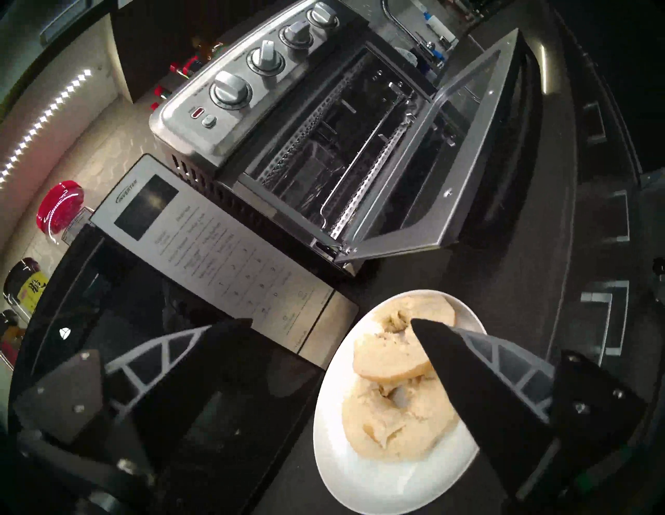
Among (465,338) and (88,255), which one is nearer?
(465,338)

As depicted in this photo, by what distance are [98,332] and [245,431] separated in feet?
0.567

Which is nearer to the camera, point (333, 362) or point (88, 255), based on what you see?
point (88, 255)

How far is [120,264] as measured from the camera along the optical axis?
208 millimetres

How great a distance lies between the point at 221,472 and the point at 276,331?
162 millimetres

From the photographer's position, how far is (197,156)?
0.894 ft

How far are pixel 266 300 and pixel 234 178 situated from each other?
15.1cm

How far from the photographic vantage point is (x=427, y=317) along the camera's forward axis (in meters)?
0.196

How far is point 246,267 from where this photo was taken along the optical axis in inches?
10.13

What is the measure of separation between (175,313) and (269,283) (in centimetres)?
9.5

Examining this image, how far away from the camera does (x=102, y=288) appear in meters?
0.199

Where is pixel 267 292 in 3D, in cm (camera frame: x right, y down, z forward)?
(-6.6, 3.9, 26.4)

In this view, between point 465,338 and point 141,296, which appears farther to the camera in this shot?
point 141,296

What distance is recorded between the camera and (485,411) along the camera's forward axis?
66 mm

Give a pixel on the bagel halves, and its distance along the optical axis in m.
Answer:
(391,356), 0.178 m

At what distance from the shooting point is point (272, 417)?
0.830 ft

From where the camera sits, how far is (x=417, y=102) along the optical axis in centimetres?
43.6

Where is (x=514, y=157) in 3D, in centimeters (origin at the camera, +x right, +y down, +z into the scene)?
(17.4, -9.2, 21.5)
